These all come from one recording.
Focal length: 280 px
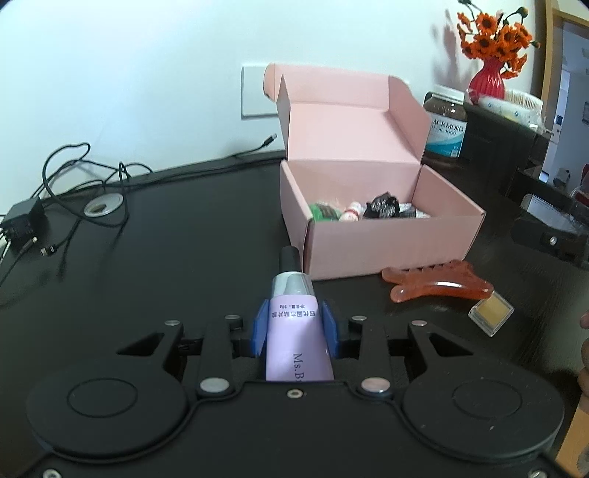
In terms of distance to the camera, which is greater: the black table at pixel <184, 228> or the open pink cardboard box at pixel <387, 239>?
black table
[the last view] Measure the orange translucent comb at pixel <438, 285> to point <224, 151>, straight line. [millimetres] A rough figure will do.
397
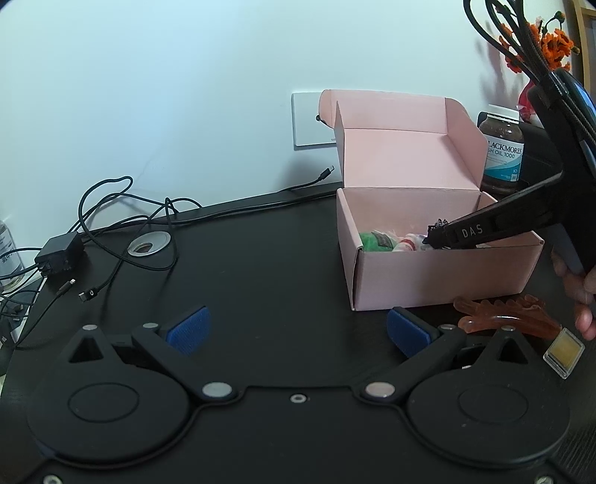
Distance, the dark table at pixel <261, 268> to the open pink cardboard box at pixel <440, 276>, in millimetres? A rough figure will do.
160
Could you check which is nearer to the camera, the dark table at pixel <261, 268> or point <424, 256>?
point <424, 256>
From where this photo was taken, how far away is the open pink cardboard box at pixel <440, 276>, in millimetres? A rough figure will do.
185
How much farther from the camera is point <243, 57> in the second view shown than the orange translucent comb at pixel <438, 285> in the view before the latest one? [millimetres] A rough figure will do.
143
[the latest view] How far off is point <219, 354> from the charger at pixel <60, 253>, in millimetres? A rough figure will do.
252
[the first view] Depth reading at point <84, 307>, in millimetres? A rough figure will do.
170
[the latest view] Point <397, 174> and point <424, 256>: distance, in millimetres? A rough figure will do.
125
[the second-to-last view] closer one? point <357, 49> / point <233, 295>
point <233, 295>
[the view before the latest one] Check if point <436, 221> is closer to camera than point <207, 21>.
Yep
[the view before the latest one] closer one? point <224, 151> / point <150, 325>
point <150, 325>
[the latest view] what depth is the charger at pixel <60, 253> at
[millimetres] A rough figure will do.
246
